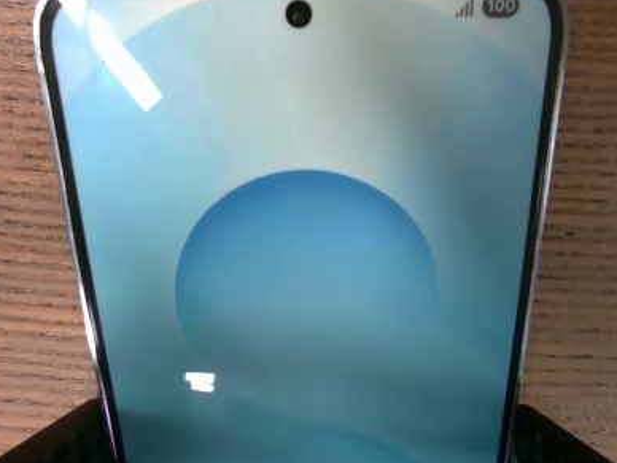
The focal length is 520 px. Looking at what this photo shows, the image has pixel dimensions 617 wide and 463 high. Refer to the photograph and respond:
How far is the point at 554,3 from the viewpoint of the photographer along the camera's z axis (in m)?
0.07

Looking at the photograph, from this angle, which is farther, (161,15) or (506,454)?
(506,454)

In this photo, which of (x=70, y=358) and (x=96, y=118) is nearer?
(x=96, y=118)

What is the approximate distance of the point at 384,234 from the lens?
0.249ft

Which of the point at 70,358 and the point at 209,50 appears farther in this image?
the point at 70,358

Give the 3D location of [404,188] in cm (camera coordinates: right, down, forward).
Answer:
(1.4, -0.6, 7.4)

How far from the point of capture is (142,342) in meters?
0.08

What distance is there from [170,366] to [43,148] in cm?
4.0

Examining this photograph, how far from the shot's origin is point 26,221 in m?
0.09

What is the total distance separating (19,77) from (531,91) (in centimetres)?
7.5

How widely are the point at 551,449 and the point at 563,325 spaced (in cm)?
2.4

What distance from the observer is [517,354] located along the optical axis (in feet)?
0.27

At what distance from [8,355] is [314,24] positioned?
0.257ft

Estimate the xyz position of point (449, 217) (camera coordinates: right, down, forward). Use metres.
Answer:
(0.021, -0.002, 0.075)

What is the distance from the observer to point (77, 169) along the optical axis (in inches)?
2.89

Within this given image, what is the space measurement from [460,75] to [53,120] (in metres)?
0.06

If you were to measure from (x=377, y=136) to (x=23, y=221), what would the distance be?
6.0 centimetres

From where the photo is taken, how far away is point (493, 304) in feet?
0.26

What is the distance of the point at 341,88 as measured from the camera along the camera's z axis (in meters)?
0.07

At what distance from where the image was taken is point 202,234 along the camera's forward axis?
0.08 m

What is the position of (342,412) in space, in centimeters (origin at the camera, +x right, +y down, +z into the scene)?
(0.6, 3.0, 8.5)
